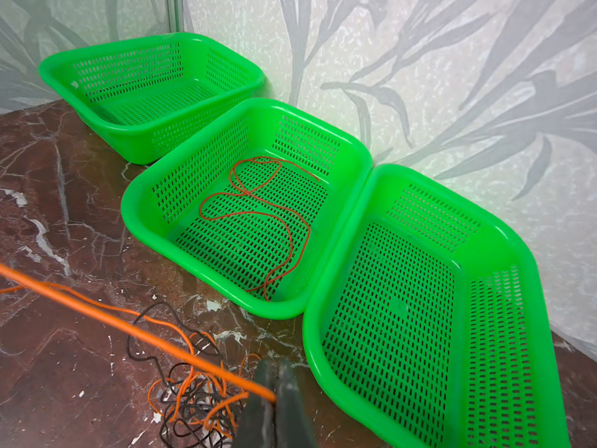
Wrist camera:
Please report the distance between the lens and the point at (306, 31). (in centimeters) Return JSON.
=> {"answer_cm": 50}
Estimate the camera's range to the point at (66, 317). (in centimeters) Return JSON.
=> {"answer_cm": 28}
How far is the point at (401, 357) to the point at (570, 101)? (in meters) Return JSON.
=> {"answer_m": 0.38}
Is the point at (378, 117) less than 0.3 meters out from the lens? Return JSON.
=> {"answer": false}
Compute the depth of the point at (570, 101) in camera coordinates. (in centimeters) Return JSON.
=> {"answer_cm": 37}
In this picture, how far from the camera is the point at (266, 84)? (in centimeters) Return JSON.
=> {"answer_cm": 61}
